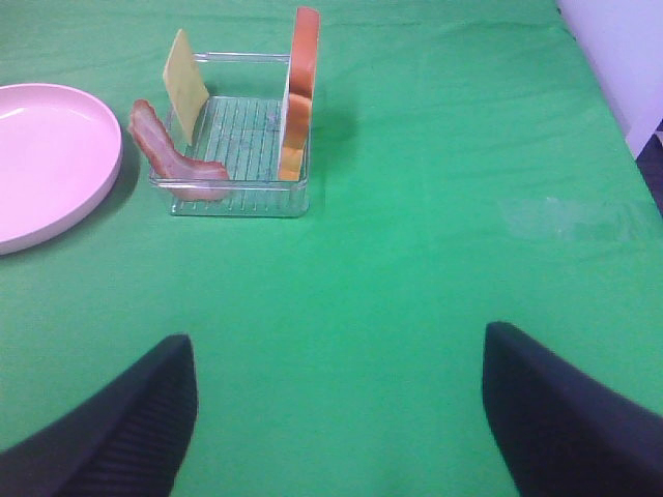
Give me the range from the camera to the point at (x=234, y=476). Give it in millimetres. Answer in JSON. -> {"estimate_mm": 331}
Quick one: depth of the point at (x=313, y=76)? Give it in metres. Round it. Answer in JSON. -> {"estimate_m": 0.42}
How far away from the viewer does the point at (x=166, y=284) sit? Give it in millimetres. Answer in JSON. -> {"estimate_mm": 418}
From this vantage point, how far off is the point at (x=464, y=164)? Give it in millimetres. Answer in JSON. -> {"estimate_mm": 519}
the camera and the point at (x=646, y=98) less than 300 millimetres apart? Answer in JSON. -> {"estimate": false}
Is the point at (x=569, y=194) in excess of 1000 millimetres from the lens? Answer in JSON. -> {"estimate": false}
